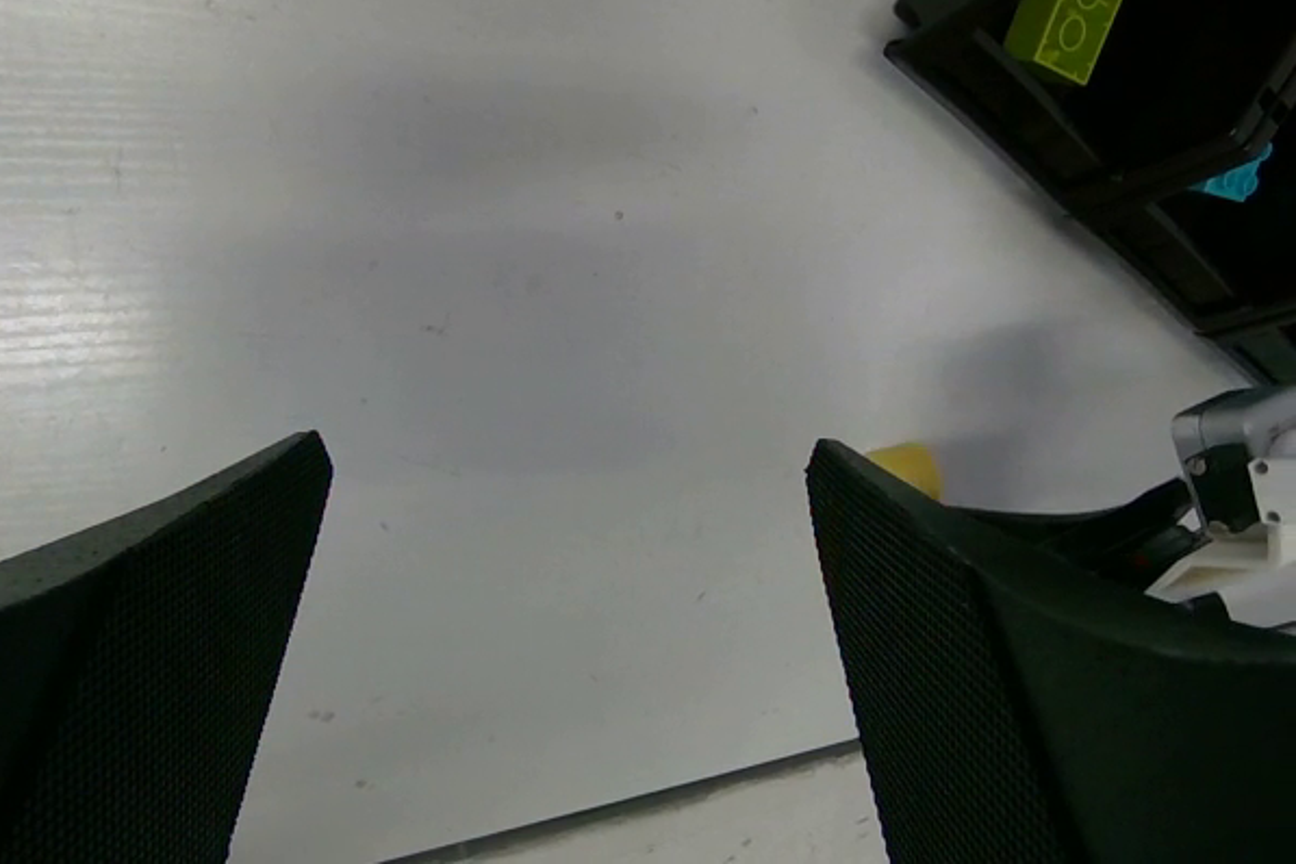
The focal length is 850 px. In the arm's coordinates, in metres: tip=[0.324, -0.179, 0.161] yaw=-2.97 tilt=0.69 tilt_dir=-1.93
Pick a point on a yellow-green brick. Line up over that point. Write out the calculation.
Yellow-green brick: at (1062, 22)
Spot straight below the gripper: (412, 274)
Gap right in the image ~ 0.247 m
Gap up in the image ~ 0.086 m
Image right, in the arm's axes = (cos(yaw), sin(yaw)) = (cos(-2.97), sin(-2.97)) = (-0.985, -0.171)
Image up, in the arm's axes = (-sin(yaw), cos(yaw)) = (0.171, -0.985)
Move = gap right * image right + gap up * image up = 0.247 * (-0.985, -0.171) + 0.086 * (0.171, -0.985) = (-0.229, -0.127) m
Target = tip + move = (0.324, -0.179) + (-0.229, -0.127) = (0.095, -0.306) m
Length of the move = sqrt((-0.229)**2 + (-0.127)**2) = 0.262 m
Already lined up (within 0.02 m)? 0.262 >= 0.02, so no
